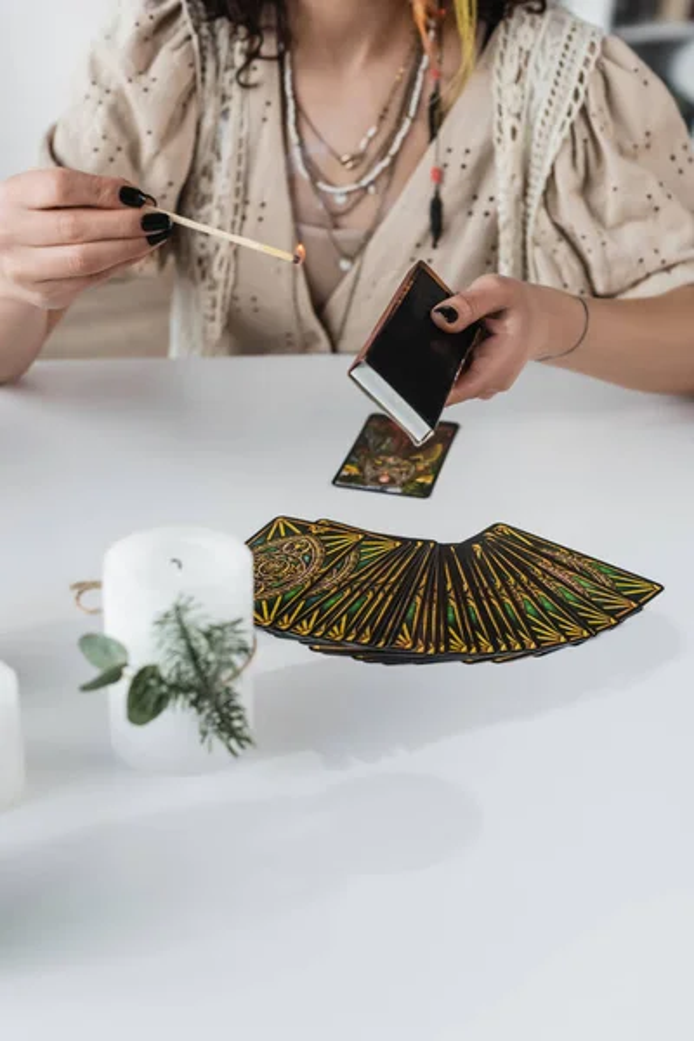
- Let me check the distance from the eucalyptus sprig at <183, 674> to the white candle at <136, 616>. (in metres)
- Looks like 0.043 m.
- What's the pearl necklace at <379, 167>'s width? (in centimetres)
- Best guess: 11.9 cm.
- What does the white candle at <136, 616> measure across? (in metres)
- It measures about 0.088 m.
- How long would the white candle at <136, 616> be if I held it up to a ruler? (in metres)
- Roughly 0.144 m.
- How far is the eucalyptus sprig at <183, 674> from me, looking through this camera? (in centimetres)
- The camera is 102.2 cm from the eucalyptus sprig at <183, 674>.
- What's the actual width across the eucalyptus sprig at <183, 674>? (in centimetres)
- About 9.8 cm.
